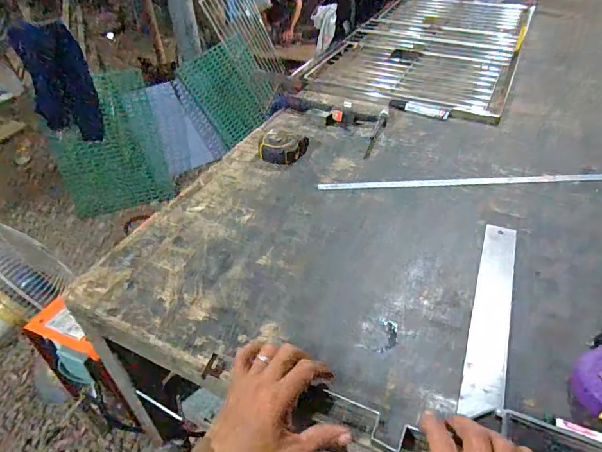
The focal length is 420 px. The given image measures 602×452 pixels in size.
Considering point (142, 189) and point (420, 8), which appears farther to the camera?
point (142, 189)

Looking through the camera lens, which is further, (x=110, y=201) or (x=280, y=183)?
(x=110, y=201)

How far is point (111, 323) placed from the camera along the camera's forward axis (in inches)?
20.82

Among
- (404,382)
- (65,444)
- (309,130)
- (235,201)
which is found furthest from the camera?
(65,444)

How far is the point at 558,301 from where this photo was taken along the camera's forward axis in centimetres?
53.3

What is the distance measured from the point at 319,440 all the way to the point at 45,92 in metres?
2.110

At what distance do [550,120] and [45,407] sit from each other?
155.5cm

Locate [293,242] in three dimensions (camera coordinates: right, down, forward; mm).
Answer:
(-11, 24, 621)

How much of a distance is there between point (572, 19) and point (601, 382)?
4.907ft

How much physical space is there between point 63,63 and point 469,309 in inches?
81.51

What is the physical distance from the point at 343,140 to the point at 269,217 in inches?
11.13

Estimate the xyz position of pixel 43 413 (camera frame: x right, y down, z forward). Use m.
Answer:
(-0.778, 0.565, 1.258)

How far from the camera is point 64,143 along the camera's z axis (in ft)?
6.421

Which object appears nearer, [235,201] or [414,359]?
[414,359]

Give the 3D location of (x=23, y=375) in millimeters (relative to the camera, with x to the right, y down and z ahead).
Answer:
(-905, 488, 1357)

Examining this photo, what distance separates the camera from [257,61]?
86.82 inches

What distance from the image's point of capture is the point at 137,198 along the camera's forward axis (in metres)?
2.122

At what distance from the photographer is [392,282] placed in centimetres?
56.2

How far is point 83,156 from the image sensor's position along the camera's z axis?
197.6cm

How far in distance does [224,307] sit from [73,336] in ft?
1.410

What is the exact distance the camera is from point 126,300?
0.544 m

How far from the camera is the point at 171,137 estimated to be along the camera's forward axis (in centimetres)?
212.6

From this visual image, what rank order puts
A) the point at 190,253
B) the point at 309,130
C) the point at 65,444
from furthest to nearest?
1. the point at 65,444
2. the point at 309,130
3. the point at 190,253
